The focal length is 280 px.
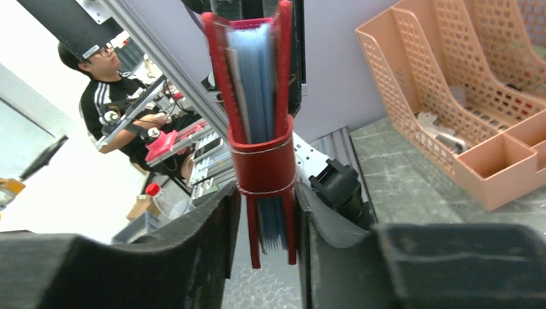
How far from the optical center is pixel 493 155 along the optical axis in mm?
476

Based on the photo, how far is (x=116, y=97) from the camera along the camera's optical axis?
1.44 meters

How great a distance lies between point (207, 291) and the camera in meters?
0.09

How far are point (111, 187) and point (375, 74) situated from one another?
295.7cm

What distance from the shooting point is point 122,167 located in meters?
3.02

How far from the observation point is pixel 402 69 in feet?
2.09

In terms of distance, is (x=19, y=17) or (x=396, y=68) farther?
(x=19, y=17)

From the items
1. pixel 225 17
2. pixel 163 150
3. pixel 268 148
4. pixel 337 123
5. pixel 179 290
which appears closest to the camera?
pixel 179 290

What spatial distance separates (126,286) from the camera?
0.05m

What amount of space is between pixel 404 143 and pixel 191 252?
682mm

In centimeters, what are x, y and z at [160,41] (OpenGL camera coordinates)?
(-27.4, 25.9, -64.5)

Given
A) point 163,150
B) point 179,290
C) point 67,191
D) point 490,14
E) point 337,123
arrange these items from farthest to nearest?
point 67,191 → point 163,150 → point 337,123 → point 490,14 → point 179,290

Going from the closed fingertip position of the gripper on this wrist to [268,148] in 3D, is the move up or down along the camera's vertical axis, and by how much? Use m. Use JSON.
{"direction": "up", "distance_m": 0.020}

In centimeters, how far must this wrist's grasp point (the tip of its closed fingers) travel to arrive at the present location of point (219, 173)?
88.6

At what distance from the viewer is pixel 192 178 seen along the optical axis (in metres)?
1.09

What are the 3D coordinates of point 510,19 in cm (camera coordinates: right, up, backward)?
(43.9, 25.2, -52.3)

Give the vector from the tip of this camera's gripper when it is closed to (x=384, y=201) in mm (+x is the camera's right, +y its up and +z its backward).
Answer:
(231, -84, -440)

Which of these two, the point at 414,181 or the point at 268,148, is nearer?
the point at 268,148

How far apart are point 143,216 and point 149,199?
0.34 meters

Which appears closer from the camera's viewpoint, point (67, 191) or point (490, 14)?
point (490, 14)

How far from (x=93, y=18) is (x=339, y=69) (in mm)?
660

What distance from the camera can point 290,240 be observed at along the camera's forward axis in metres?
0.12

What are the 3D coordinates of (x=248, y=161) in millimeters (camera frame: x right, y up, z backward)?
(-10, -3, -97)

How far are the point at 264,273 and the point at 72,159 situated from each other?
2.75 metres

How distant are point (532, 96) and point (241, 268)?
731 mm

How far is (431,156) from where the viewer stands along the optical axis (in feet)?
1.90

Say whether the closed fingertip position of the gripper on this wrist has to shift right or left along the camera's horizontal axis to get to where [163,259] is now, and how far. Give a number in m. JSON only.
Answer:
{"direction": "left", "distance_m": 0.016}
